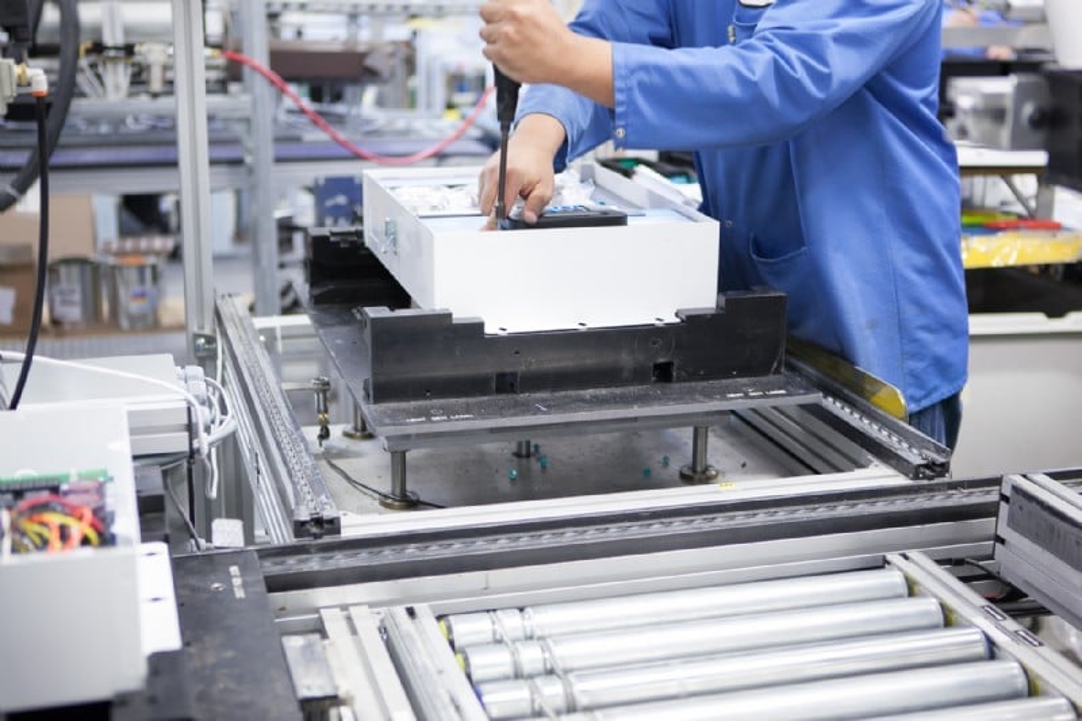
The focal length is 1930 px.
Please give distance of the white box at pixel <545, 259> from the black electronic component at pixel <568, 218>. -> 0.06 meters.
the silver metal cylinder at pixel <733, 672> vs the black electronic component at pixel <568, 218>, which is bigger irl -> The silver metal cylinder.
The black cable at pixel <371, 489> or the silver metal cylinder at pixel <733, 672>: which one is nearer the camera? -> The silver metal cylinder.
